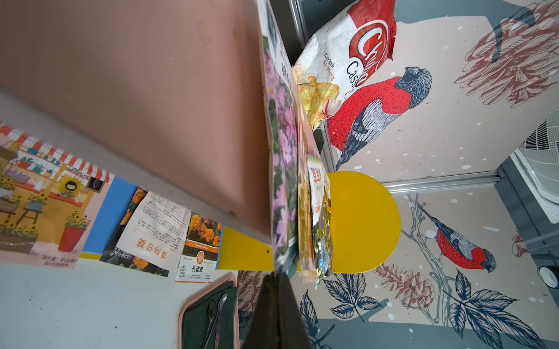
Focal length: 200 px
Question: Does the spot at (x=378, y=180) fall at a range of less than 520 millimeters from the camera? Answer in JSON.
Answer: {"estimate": false}

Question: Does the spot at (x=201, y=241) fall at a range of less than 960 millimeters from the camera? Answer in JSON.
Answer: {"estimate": true}

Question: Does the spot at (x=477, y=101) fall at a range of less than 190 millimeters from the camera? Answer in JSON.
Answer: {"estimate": false}

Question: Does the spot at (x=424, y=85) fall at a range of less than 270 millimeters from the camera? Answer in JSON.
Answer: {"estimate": false}

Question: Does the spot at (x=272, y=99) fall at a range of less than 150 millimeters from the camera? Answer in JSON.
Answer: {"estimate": true}

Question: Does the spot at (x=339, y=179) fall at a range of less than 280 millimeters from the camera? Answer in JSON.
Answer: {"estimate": false}

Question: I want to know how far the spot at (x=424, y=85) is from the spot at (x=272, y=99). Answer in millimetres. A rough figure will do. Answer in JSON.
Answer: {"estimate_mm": 489}

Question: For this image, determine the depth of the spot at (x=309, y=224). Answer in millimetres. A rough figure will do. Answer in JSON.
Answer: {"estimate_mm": 204}

